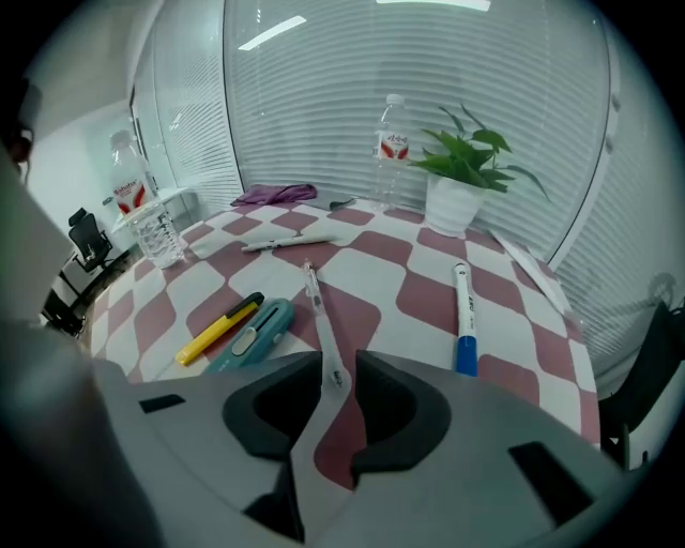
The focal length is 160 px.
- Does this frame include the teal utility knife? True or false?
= True.
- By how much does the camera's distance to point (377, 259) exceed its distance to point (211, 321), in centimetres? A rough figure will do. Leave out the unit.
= 7
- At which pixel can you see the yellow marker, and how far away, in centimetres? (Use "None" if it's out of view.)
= (219, 330), 12cm
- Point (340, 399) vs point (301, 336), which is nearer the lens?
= point (340, 399)
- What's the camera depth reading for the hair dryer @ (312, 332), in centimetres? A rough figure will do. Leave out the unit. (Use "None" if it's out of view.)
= None
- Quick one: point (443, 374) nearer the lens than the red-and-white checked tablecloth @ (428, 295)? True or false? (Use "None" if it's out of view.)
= True.
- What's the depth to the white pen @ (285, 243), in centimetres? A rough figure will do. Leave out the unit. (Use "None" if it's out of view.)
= 23
